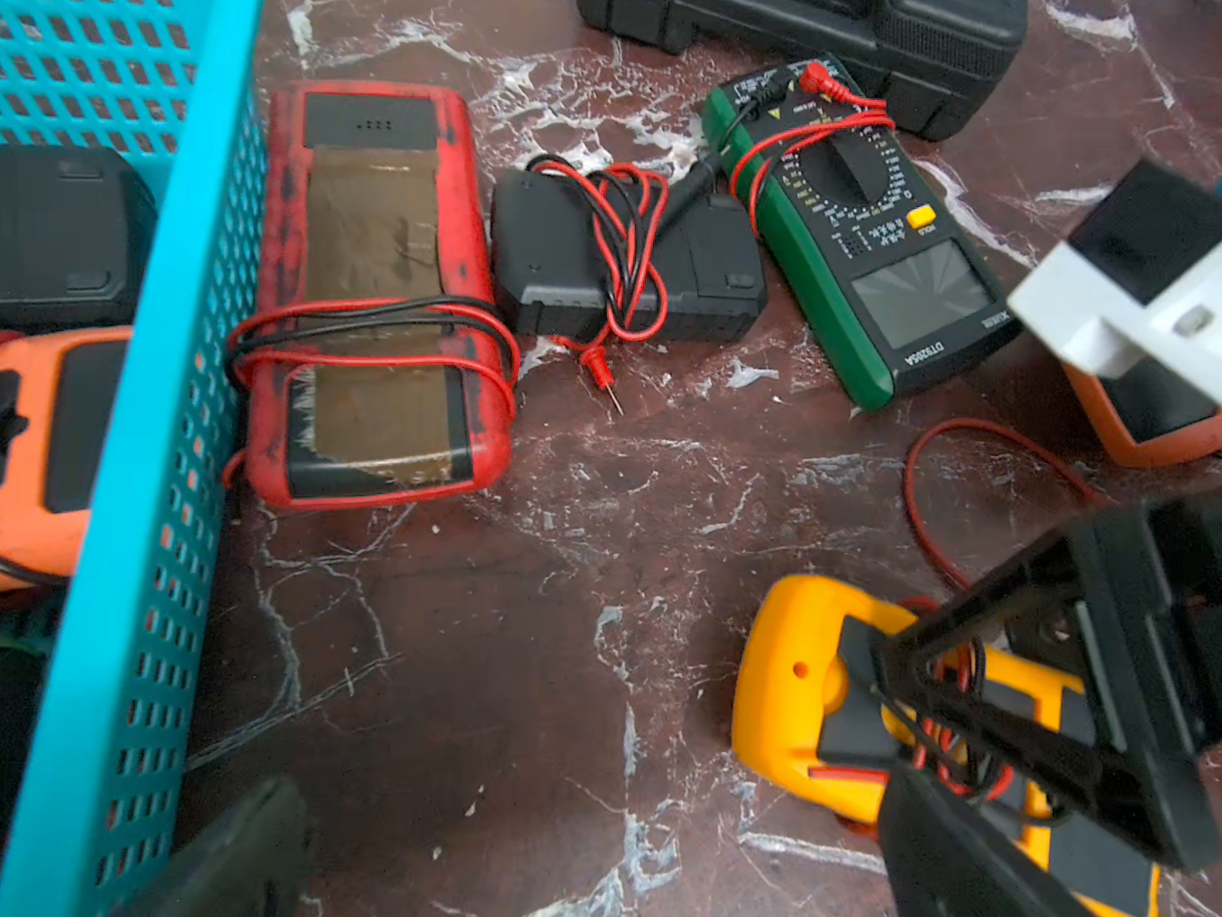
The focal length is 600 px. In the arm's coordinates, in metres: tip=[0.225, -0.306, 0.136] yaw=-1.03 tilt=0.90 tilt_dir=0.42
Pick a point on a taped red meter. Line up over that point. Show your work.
Taped red meter: at (379, 294)
Where the gripper would land: (541, 765)
Offset right in the image: about -0.069 m
Offset up in the image: about 0.152 m
Image right, in the arm's axes = (cos(yaw), sin(yaw)) = (cos(-1.03), sin(-1.03)) = (0.515, -0.857)
Image up, in the arm's axes = (-sin(yaw), cos(yaw)) = (0.857, 0.515)
Move = offset right * image right + offset up * image up = -0.069 * (0.515, -0.857) + 0.152 * (0.857, 0.515) = (0.095, 0.137) m
Target = tip + move = (0.225, -0.306) + (0.095, 0.137) = (0.320, -0.169) m
Distance to move = sqrt(0.095^2 + 0.137^2) = 0.167 m
Lined up already (within 0.02 m)? 0.167 >= 0.02, so no
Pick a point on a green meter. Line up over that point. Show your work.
Green meter: at (854, 227)
Where the gripper would land: (541, 765)
Offset right in the image: about 0.134 m
Offset up in the image: about 0.208 m
Image right, in the arm's axes = (cos(yaw), sin(yaw)) = (cos(-1.03), sin(-1.03)) = (0.515, -0.857)
Image up, in the arm's axes = (-sin(yaw), cos(yaw)) = (0.857, 0.515)
Move = offset right * image right + offset up * image up = 0.134 * (0.515, -0.857) + 0.208 * (0.857, 0.515) = (0.247, -0.008) m
Target = tip + move = (0.225, -0.306) + (0.247, -0.008) = (0.472, -0.314) m
Distance to move = sqrt(0.247^2 + (-0.008)^2) = 0.247 m
Lined up already (within 0.02 m)? 0.247 >= 0.02, so no
